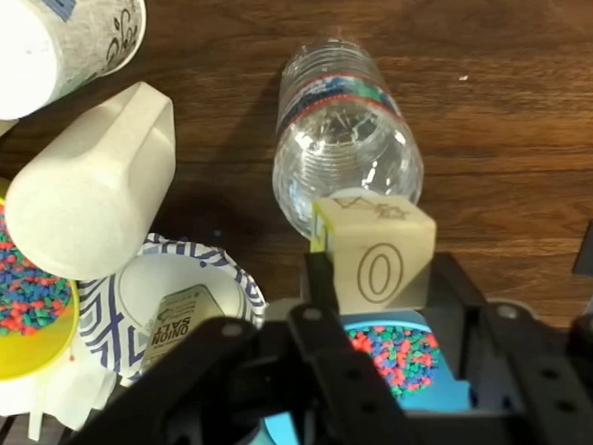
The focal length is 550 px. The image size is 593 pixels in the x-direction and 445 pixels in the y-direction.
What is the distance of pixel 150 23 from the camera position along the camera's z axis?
1.141 ft

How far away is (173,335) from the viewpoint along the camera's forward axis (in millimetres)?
399

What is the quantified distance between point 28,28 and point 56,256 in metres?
0.128

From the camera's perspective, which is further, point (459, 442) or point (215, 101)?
point (215, 101)

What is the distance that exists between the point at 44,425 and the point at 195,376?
50.6cm

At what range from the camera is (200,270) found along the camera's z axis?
436 mm

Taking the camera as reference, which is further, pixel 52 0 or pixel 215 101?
pixel 215 101

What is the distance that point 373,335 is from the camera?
1.476 ft

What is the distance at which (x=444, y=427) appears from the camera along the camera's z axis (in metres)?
0.095

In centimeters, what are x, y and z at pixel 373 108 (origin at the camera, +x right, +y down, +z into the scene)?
(3.1, -4.7, 22.5)

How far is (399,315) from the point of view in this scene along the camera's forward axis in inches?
15.52

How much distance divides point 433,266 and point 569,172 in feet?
0.948

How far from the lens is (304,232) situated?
0.227m

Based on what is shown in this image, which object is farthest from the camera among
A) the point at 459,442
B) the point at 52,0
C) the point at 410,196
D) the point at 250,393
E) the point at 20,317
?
the point at 20,317

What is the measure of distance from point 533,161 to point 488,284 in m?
0.108

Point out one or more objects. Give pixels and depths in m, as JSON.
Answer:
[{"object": "white mug", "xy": [92, 186], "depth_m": 0.291}, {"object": "block", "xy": [379, 257], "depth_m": 0.159}]

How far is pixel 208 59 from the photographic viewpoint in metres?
0.360

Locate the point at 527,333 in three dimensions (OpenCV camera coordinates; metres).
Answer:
(0.049, 0.024, 0.120)
